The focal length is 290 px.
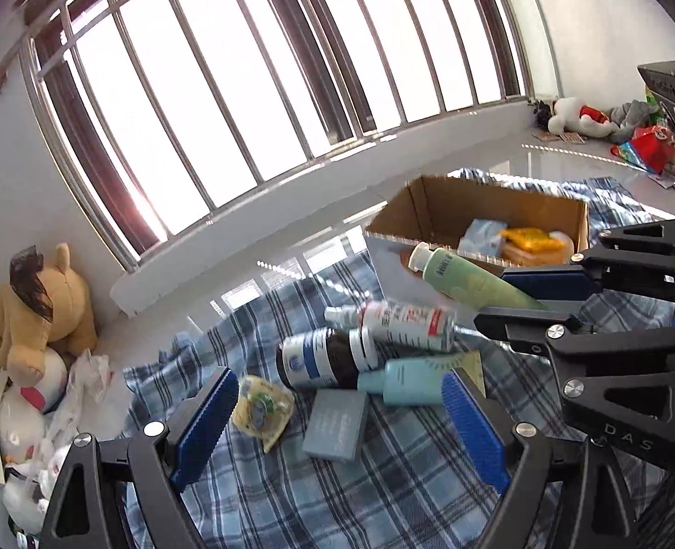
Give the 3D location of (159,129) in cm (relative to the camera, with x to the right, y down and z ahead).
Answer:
(-35.9, -30.0, 44.1)

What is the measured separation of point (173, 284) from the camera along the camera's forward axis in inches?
22.38

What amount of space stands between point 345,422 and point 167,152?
1.903 ft

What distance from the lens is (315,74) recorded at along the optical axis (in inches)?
19.15

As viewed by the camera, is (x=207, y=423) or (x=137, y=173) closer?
(x=207, y=423)

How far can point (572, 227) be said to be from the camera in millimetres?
219

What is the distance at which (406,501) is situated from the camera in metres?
0.159

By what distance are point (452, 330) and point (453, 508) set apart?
156 millimetres

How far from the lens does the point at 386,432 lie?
20.9 centimetres

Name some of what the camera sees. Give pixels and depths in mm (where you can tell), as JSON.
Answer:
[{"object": "cardboard box", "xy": [433, 210], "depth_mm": 351}, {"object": "white spray bottle", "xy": [401, 324], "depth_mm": 252}, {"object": "yellow packet", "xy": [261, 407], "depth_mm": 238}, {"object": "barred window", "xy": [248, 93]}, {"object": "brown bottle", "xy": [322, 361], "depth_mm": 234}, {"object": "grey box", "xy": [338, 426], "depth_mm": 211}]

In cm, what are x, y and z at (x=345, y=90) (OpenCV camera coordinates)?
(1.6, -38.9, 51.6)

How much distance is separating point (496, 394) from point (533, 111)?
83.0cm

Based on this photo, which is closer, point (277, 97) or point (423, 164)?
point (277, 97)

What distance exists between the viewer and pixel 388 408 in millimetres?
225

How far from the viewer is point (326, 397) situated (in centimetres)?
23.6

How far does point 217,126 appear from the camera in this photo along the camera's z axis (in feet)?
1.586

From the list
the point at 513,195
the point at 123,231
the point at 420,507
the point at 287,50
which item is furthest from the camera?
the point at 123,231

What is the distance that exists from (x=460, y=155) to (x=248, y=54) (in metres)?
0.513
